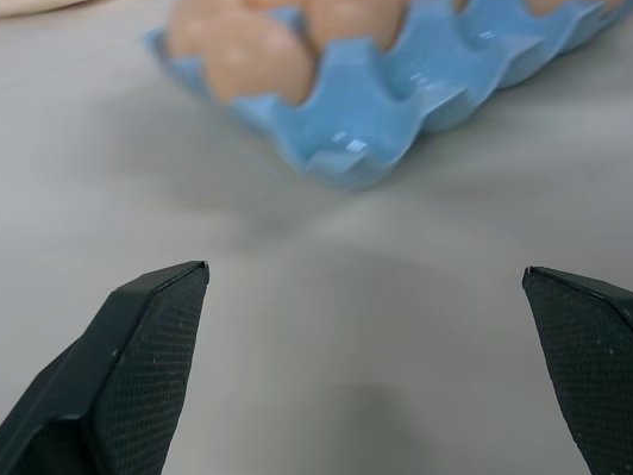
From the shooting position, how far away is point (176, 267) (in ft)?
0.320

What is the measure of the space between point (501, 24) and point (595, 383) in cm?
18.7

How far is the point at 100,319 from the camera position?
0.070m

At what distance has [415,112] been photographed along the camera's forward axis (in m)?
0.175

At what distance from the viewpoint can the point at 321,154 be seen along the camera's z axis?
176 mm

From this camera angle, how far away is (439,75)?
0.192 metres

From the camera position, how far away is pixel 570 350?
0.271 ft

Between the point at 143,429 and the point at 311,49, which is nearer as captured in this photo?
the point at 143,429

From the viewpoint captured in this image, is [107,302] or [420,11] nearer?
[107,302]

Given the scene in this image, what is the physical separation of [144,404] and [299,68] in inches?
5.82

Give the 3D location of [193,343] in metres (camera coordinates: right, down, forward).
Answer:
(-0.025, 0.022, 0.095)

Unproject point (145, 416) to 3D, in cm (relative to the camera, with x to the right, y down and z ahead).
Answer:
(-2.5, 2.7, 7.0)

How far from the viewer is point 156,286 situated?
3.09 inches

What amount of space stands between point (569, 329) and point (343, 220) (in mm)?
103

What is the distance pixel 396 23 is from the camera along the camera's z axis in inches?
7.64

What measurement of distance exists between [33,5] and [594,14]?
373 millimetres

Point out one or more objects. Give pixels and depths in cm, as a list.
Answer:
- carton (428, 72): 19.4 cm

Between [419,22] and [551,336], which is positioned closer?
[551,336]
